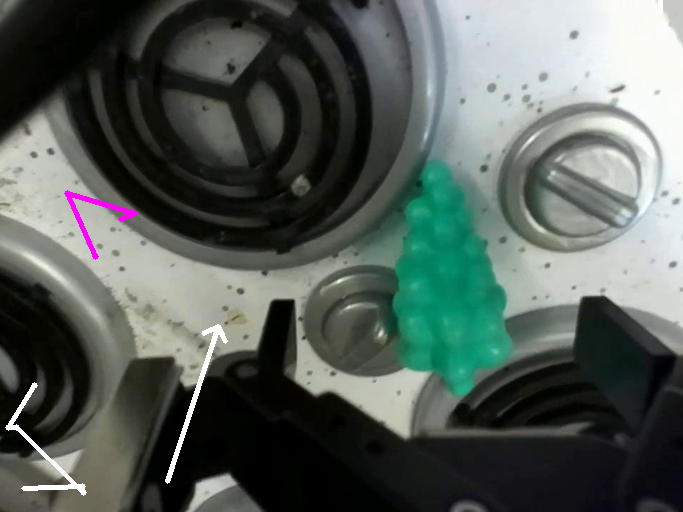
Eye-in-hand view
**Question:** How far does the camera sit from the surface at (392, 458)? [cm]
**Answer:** 8.2 centimeters

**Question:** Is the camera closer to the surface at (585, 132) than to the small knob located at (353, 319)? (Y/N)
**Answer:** Y

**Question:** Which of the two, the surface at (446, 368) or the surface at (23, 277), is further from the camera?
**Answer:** the surface at (23, 277)

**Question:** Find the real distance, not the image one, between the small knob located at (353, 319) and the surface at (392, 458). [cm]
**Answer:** 12.3 centimeters

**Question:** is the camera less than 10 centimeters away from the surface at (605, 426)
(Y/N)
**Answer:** N

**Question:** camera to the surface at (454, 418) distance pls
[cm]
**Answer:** 21.8 centimeters

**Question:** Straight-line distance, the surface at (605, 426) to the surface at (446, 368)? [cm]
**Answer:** 9.1 centimeters

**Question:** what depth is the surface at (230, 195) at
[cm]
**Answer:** 18.7 centimeters

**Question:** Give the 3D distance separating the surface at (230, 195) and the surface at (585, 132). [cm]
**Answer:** 12.2 centimeters

